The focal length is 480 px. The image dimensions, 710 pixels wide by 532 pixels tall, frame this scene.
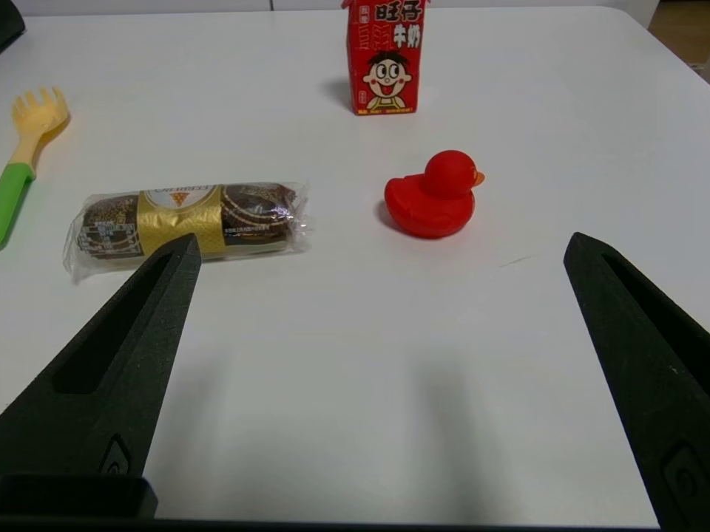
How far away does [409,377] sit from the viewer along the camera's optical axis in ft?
0.703

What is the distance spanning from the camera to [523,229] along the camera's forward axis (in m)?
0.286

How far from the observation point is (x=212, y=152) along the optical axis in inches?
13.66

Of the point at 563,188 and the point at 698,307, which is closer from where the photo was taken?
the point at 698,307

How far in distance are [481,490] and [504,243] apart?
0.465ft

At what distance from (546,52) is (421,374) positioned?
39.3 centimetres

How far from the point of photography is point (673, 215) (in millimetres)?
294

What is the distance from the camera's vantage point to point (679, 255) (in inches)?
10.61

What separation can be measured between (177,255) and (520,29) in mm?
521

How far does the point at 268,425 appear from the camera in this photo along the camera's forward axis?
198 mm

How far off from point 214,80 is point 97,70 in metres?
0.122

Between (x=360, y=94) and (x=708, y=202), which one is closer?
(x=708, y=202)

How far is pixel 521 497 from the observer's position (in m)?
0.178

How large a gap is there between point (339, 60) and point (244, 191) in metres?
0.255

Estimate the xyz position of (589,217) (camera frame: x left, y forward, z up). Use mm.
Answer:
(-141, 293, 29)

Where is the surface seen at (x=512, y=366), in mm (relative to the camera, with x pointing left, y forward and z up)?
(-71, 218, -46)

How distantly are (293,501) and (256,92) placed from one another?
34.2cm

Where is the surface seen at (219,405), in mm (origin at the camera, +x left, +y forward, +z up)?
(59, 204, -60)

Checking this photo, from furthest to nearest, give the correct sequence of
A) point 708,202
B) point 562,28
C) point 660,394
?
point 562,28 → point 708,202 → point 660,394

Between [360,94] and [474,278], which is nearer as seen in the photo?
[474,278]

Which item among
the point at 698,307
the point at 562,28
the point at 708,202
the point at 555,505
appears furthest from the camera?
the point at 562,28

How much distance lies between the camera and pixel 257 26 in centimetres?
52.5

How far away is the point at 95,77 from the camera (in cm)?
43.9
